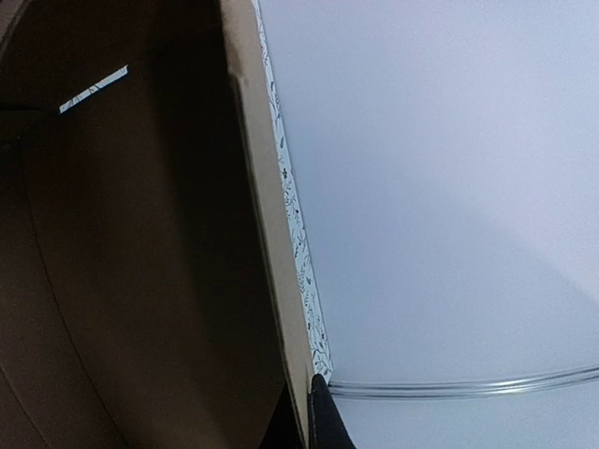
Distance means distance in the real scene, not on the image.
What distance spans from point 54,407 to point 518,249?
685 mm

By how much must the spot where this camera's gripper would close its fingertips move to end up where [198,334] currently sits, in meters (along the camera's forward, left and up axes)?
(0.038, 0.047, 0.003)

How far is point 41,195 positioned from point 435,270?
0.608 m

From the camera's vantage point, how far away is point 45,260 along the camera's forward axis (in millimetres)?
157

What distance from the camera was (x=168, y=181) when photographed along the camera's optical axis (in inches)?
4.72

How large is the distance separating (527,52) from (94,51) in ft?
1.967

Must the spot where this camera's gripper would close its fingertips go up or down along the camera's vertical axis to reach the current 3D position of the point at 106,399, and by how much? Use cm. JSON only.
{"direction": "down", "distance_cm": 7.1}

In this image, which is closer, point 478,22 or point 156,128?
point 156,128

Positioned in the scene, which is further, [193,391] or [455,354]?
[455,354]

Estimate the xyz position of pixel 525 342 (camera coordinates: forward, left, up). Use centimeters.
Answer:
(55.6, -50.2, -26.9)

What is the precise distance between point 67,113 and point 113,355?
13.8cm

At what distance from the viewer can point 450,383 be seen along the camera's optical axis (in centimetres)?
64.7

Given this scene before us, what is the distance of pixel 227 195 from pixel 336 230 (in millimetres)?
510

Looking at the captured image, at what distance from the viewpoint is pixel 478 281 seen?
555 millimetres

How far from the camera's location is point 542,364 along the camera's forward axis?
1.821 ft

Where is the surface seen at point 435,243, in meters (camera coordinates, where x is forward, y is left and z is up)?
(0.562, -0.252, -0.039)

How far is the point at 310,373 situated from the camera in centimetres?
8.2

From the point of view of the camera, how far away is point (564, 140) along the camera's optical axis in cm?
42.0

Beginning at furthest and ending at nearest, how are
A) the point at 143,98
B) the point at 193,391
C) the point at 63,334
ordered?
the point at 63,334 > the point at 193,391 > the point at 143,98

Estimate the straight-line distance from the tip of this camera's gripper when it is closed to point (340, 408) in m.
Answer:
0.725

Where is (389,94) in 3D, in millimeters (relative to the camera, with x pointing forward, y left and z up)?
(505, -152, 219)

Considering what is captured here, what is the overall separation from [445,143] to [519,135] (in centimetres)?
14.0

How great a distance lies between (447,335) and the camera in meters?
0.612

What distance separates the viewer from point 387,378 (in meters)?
0.698

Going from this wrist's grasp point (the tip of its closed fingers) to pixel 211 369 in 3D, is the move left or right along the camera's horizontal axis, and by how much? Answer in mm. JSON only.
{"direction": "left", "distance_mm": 43}

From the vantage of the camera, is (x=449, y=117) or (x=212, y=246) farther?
(x=449, y=117)

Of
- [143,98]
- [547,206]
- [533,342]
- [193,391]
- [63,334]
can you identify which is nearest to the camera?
[143,98]
